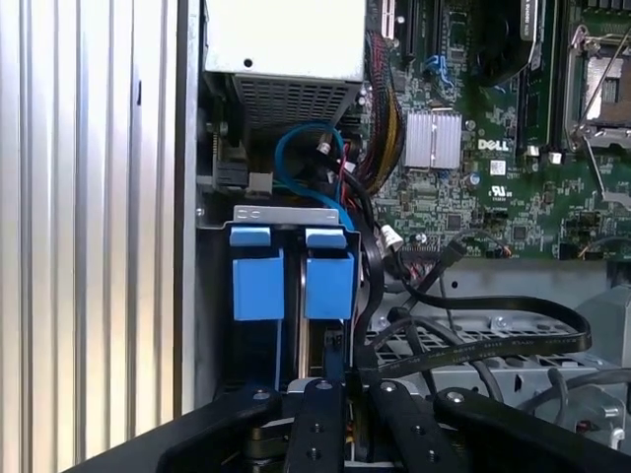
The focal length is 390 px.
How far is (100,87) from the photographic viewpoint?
0.972 feet

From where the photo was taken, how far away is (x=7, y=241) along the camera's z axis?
0.292 meters

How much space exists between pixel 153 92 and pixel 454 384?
30.0 cm

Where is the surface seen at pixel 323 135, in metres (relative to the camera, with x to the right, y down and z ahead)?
(0.004, -0.061, 0.224)

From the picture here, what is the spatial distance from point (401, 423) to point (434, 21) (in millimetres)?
301

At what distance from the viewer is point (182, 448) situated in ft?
0.278

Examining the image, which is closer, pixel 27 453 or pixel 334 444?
pixel 334 444

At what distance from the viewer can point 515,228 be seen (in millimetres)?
319

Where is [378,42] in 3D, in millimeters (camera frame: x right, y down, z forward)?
(36, -115, 225)

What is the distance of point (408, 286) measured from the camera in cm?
30.3

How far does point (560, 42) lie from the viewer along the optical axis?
0.308 m

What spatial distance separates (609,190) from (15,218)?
18.83 inches

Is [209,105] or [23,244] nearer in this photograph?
[209,105]

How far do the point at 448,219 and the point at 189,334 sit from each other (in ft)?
0.754

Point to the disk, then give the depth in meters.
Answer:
[325,286], 0.165 meters

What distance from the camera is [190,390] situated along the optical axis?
15.1 cm

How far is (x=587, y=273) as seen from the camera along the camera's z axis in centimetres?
34.2
